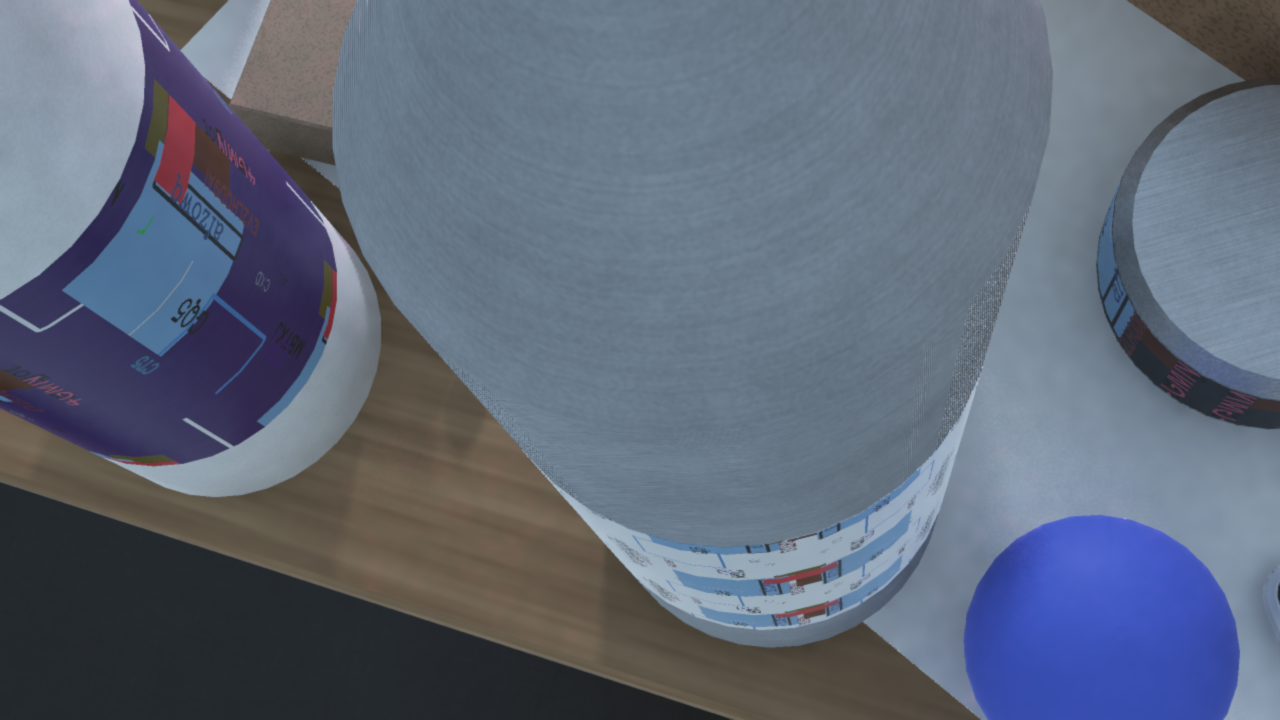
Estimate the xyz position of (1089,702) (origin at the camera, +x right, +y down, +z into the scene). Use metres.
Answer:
(0.096, 0.073, 0.329)

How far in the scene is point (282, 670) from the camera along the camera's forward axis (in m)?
1.168

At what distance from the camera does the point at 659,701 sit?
1126 millimetres

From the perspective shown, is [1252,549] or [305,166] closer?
[1252,549]

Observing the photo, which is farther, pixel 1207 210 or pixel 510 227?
pixel 1207 210

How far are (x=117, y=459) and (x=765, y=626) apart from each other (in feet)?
0.550

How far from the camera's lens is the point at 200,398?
35.8 centimetres

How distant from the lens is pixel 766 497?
21.4 cm

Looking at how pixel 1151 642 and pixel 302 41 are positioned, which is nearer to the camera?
pixel 1151 642

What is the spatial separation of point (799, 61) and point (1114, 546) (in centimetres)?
22.6

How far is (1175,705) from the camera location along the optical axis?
32.9 centimetres

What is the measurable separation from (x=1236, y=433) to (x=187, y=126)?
0.877 feet

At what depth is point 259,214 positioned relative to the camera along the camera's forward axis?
34.6 cm

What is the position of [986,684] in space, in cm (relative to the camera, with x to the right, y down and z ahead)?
(7.8, 7.3, 34.7)

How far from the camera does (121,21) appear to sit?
0.934ft

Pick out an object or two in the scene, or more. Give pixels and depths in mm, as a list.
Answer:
- ball [1100, 628]: 329 mm

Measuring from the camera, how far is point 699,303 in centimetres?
16.1

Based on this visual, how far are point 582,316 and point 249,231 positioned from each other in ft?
0.639
